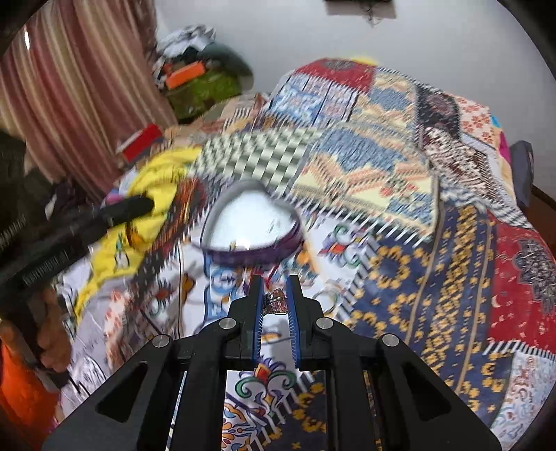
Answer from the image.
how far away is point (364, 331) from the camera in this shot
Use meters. The estimated depth of point (364, 331) from the camera is 0.150 m.
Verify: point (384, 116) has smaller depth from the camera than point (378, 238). no
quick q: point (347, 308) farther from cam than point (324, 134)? no
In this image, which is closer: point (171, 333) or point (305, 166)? In the comparison between point (171, 333) and point (305, 166), the closer to the camera is point (171, 333).
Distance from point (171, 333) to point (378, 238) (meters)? The distance separating point (378, 238) and point (171, 333) is roughly 0.221 m.
